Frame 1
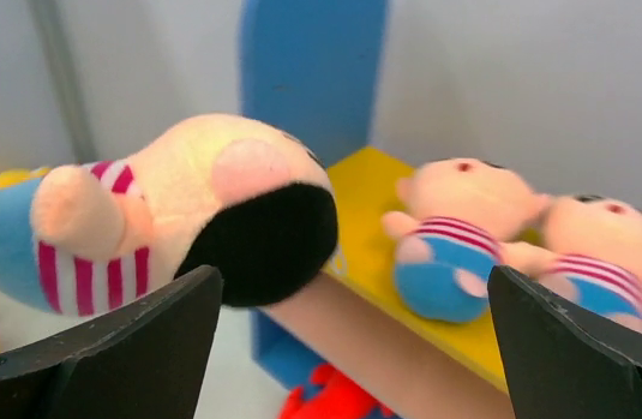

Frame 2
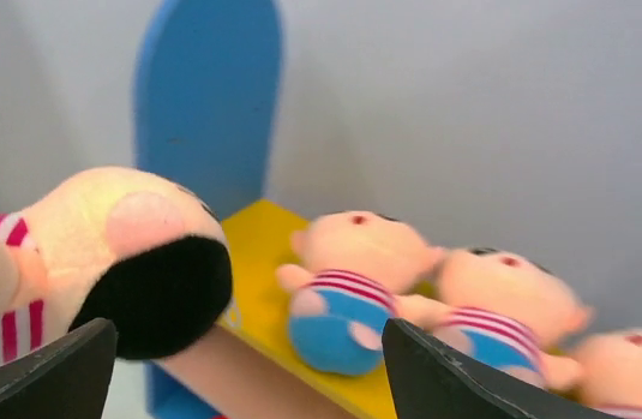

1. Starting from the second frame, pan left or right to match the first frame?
Left
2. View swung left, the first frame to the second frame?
No
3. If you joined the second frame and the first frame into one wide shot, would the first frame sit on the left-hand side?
Yes
